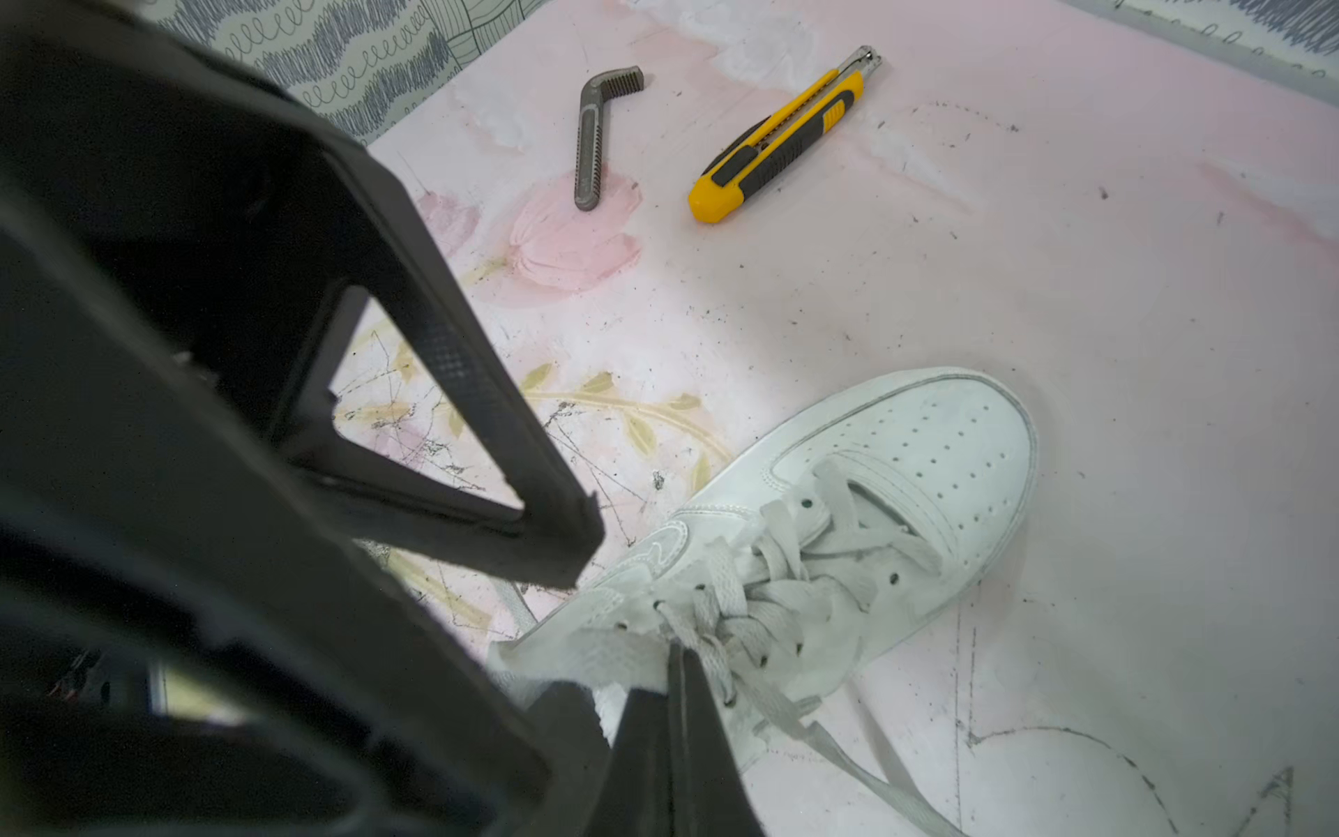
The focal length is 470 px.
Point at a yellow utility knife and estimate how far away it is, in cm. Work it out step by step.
Location: (769, 146)
Endpoints: (691, 210), (879, 56)
Span in pixels = √((879 − 691)² + (210 − 56)²) = 243 px
True span ≈ 15.9 cm
Depth = focal length × true span ÷ span in pixels = 470 × 15.9 ÷ 243 = 30.8 cm
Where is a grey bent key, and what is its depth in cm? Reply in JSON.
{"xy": [616, 82], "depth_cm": 37.0}
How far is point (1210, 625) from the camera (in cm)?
18.2
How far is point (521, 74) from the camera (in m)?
0.424
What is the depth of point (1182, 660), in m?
0.181
